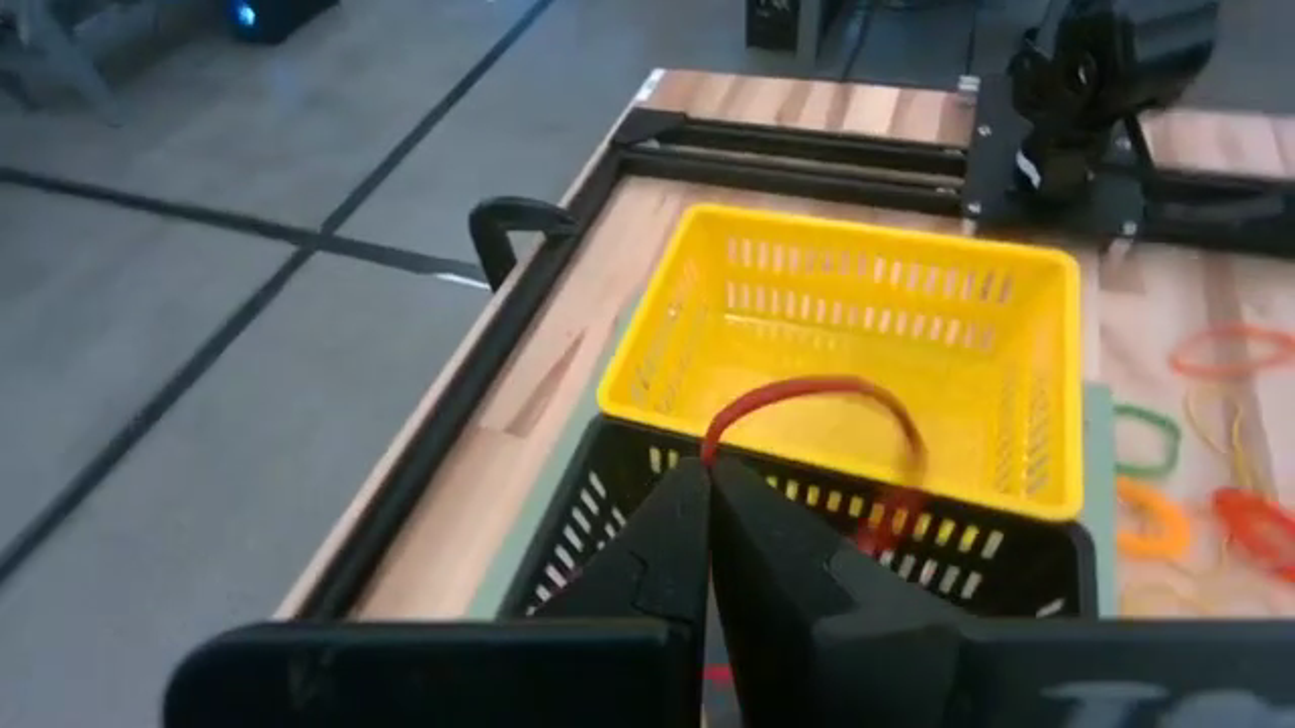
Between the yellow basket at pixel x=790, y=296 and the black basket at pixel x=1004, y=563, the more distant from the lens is the yellow basket.
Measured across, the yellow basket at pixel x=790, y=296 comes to 15.2 cm.
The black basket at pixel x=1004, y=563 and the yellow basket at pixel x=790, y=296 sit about 13.9 cm from each other.
